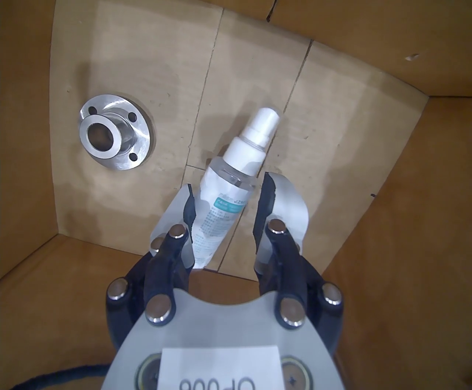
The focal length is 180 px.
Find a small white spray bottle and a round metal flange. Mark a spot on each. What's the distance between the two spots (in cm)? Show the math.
Small white spray bottle: at (228, 182), depth ~ 10.3 cm
Round metal flange: at (115, 133), depth ~ 11.8 cm
Difference across the image ~ 8.3 cm
Depth difference = 11.8 - 10.3 = 1.5 cm
Straight-line distance = sqrt(difference across the image**2 + depth difference**2) = sqrt(8.3**2 + 1.5**2) = 8.4 cm
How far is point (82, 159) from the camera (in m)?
0.148
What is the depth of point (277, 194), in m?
0.103
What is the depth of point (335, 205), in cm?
15.9
